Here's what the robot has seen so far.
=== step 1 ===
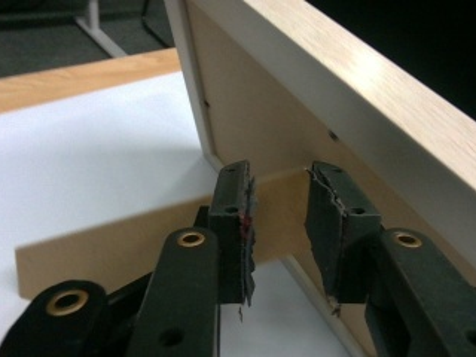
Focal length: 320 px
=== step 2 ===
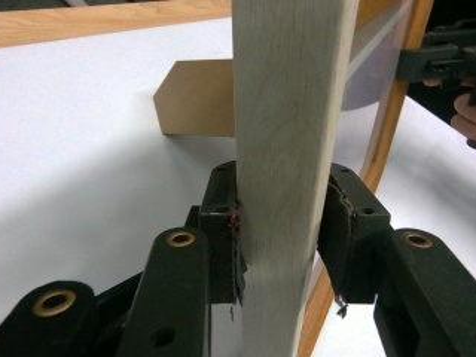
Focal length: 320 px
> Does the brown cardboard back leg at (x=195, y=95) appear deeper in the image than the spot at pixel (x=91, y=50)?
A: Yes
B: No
B
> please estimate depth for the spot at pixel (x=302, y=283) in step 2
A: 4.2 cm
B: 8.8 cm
B
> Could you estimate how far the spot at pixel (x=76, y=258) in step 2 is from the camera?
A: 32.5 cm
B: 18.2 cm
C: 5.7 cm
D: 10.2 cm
B
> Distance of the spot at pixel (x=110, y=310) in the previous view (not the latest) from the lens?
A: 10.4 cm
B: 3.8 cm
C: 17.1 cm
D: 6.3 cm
D
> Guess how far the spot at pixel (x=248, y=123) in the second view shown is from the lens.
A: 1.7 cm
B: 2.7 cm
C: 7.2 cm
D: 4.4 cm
C
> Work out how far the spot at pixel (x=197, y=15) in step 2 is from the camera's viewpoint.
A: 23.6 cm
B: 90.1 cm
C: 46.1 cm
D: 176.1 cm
C
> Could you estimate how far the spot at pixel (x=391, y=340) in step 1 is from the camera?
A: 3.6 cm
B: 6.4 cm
B
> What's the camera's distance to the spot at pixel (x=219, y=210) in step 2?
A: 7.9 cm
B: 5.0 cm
A
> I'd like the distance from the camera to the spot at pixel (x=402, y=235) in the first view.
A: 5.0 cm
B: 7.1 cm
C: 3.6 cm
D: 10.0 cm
B
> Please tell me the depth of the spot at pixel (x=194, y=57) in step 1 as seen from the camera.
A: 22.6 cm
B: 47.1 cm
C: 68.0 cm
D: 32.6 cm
A
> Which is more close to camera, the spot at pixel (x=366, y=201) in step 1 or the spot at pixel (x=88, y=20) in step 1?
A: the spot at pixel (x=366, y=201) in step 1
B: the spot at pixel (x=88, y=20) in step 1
A
